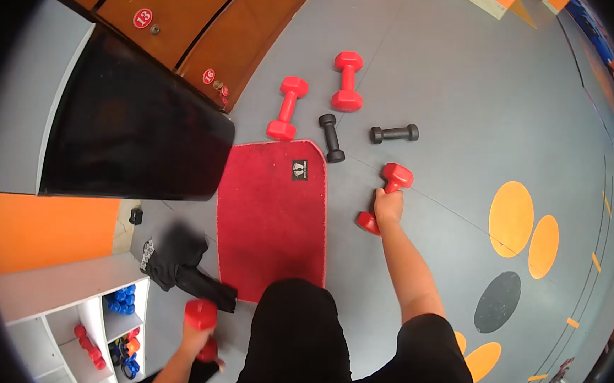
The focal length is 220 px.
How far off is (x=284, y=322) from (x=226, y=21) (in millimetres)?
796

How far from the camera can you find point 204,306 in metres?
0.434

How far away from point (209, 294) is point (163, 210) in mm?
395

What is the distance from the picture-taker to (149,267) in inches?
26.96

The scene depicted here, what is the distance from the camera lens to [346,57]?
0.603 m

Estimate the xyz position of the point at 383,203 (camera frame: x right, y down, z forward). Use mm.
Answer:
(197, 31, 541)

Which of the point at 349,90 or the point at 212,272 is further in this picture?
the point at 212,272

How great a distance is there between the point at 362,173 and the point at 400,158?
13.4 cm

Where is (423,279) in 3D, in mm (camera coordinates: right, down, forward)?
(209, 158, 331)

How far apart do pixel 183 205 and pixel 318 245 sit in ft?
1.775

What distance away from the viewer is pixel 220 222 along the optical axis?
712 mm

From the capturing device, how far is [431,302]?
0.282 m

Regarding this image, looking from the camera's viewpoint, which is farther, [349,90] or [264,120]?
[264,120]

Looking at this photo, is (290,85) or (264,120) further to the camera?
(264,120)

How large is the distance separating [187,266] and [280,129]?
59.8 cm

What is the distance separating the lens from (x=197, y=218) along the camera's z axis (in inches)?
28.93

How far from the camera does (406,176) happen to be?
22.17 inches

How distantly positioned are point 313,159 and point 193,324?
22.60 inches

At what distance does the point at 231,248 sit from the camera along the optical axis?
70.2cm

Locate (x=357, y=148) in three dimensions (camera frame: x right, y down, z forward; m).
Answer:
(0.159, -0.136, 0.669)

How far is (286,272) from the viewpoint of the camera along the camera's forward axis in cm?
66.2
